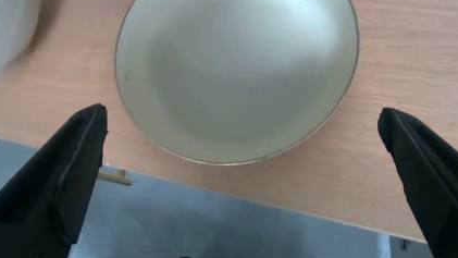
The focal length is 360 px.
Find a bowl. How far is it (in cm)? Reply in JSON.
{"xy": [237, 50], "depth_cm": 21.6}
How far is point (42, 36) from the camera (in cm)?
24.3
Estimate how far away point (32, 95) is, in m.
0.231
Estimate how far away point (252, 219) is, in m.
0.946
